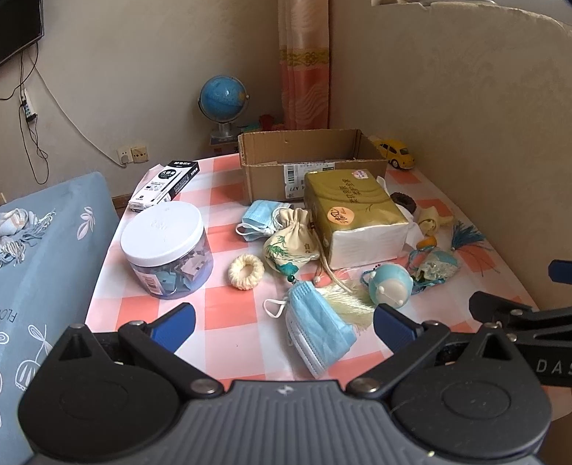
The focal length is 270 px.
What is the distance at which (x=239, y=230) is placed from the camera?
35.1 cm

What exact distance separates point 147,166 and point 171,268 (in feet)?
4.144

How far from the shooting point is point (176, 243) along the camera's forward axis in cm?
25.6

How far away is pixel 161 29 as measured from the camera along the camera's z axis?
88.2cm

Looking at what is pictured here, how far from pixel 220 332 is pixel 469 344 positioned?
233 millimetres

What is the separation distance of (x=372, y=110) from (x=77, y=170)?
4.850 ft

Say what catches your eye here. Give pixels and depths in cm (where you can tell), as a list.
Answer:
- blue mask [319, 336]: 22.0 cm
- cardboard box [310, 163]
- tissue pack [354, 218]: 29.0 cm
- cream pouch [290, 246]: 31.6 cm
- table [229, 325]: 26.0 cm

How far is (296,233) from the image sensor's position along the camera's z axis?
1.062 feet

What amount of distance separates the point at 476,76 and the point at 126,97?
53.63 inches

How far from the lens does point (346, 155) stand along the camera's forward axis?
0.517 metres

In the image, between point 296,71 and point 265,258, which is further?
point 296,71

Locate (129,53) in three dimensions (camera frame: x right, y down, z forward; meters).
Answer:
(-0.719, -0.835, 0.905)

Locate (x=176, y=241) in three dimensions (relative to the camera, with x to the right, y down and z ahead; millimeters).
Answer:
(-109, 8, 258)

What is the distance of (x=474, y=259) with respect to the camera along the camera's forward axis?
313 mm

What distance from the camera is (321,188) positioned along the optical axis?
0.336 m

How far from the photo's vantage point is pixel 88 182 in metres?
0.700

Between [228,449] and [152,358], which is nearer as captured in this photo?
[228,449]

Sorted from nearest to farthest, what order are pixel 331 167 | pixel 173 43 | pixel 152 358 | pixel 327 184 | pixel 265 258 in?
1. pixel 152 358
2. pixel 265 258
3. pixel 327 184
4. pixel 331 167
5. pixel 173 43
